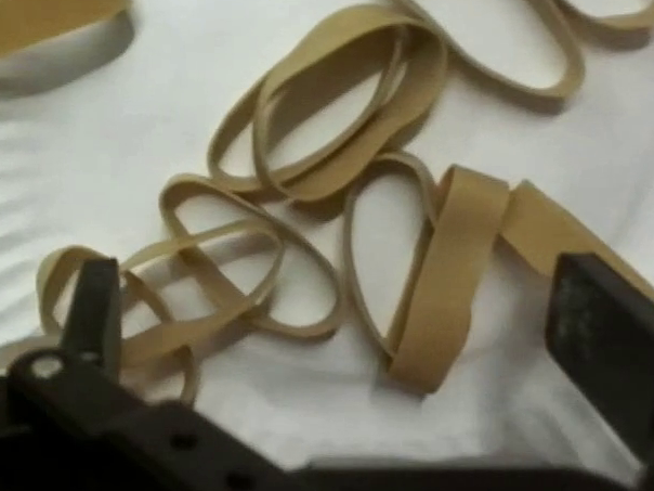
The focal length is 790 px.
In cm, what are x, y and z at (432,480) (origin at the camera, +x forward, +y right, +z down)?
(9.9, 1.2, 2.8)

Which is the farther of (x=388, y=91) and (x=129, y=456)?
(x=388, y=91)

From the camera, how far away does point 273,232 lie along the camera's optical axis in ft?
0.65

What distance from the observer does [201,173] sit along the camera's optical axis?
198 millimetres

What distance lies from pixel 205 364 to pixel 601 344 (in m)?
0.10

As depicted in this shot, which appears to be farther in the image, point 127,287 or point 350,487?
point 127,287

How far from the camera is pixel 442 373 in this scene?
20.2cm

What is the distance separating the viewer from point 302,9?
0.19 metres

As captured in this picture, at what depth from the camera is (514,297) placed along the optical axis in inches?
8.10

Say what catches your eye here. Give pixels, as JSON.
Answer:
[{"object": "broad band", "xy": [453, 278]}, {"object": "separate band", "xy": [12, 16]}]

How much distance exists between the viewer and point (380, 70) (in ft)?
0.62

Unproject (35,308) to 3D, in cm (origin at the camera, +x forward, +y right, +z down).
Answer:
(20.4, -7.7, 1.7)

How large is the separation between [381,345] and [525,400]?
3.9 centimetres

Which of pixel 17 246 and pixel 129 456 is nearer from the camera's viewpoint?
pixel 129 456

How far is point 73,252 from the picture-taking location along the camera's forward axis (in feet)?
0.66

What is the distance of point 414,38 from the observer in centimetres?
18.5

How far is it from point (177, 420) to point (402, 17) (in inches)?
4.62

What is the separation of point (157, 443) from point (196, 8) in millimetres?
126
